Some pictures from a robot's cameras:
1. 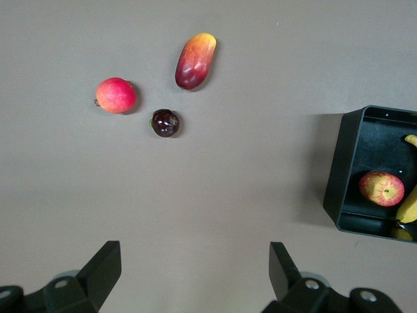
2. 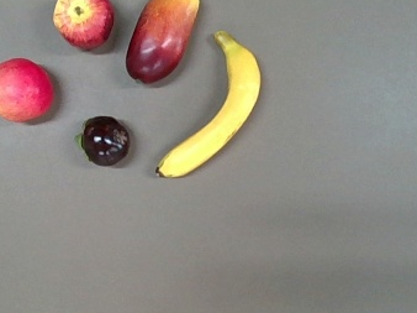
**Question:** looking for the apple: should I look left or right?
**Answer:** left

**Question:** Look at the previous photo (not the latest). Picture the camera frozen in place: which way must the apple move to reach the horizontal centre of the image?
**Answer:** left

